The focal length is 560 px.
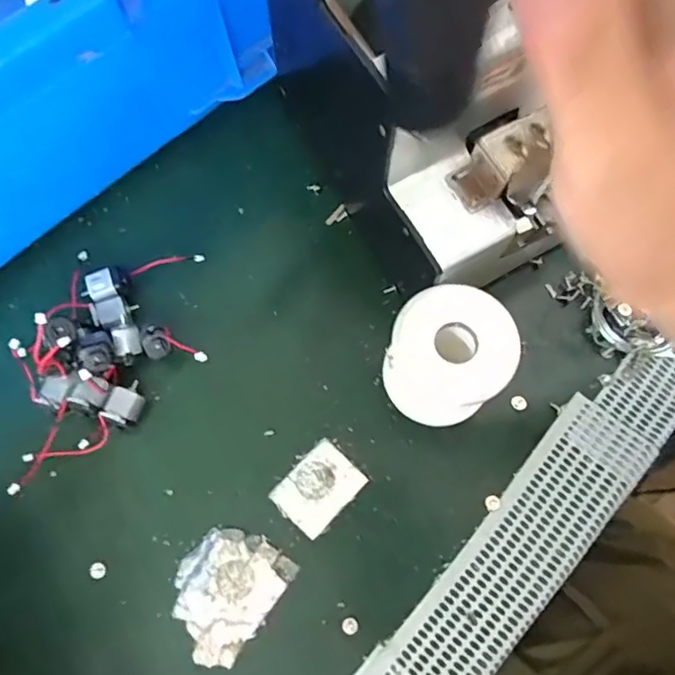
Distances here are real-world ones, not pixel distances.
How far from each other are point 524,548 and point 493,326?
0.128 m

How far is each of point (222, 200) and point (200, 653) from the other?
0.893 ft

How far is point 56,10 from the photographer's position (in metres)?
0.255

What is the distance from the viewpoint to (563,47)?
111 millimetres

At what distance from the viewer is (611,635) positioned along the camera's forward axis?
1.038 feet

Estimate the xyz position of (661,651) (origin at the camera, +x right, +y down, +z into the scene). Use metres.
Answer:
(0.173, 0.168, 0.300)

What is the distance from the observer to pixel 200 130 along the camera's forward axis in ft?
1.255

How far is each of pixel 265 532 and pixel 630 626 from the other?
0.703ft

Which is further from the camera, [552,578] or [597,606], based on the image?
[597,606]

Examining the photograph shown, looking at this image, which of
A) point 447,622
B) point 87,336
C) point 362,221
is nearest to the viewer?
point 447,622

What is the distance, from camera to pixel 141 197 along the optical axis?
14.91 inches

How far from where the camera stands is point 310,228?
377 millimetres

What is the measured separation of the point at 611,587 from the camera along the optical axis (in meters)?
0.354

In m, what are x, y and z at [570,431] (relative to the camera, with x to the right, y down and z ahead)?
(0.138, 0.055, 0.333)

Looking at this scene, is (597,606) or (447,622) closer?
(447,622)

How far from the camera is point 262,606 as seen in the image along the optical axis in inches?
11.99

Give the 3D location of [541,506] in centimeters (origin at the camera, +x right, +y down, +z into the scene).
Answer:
(11.6, 9.6, 32.0)

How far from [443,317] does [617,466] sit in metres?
0.140

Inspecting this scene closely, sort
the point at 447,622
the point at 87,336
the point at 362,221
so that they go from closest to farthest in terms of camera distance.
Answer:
the point at 447,622 < the point at 87,336 < the point at 362,221

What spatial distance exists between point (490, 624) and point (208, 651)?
151 millimetres

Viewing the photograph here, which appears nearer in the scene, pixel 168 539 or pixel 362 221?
pixel 168 539

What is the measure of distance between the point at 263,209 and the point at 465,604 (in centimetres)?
27.1

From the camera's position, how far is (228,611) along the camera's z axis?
0.303m
